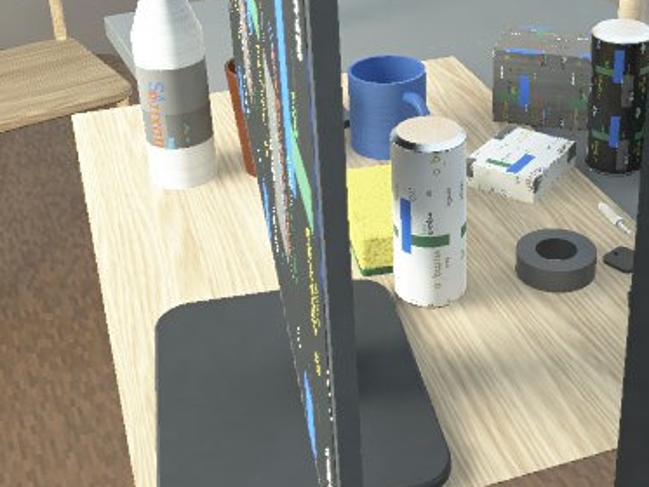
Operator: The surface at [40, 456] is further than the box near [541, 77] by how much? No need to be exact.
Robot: 1045 mm
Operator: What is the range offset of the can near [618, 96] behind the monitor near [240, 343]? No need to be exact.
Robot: 147 mm
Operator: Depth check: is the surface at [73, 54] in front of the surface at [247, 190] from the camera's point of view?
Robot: no
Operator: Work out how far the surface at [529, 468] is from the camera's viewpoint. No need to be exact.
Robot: 630 mm
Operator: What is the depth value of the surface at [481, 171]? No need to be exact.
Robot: 911 mm
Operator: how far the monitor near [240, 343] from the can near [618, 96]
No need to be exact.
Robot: 393 mm
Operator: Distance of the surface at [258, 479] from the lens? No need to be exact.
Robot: 627 mm
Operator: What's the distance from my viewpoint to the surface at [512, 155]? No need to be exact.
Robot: 920 mm
